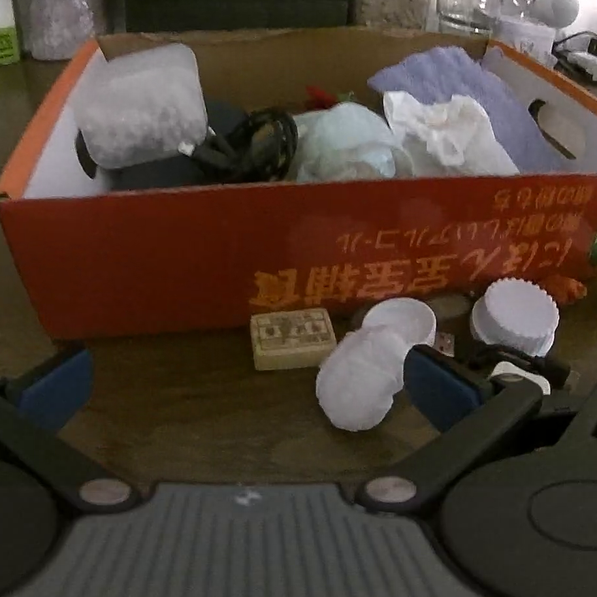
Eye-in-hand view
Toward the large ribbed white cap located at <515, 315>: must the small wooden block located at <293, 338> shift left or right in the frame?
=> right
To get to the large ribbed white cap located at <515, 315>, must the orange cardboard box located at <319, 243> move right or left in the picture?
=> right
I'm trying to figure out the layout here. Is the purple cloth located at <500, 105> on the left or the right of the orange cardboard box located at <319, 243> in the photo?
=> right
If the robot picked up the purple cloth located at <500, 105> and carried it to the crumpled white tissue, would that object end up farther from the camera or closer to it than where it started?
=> closer
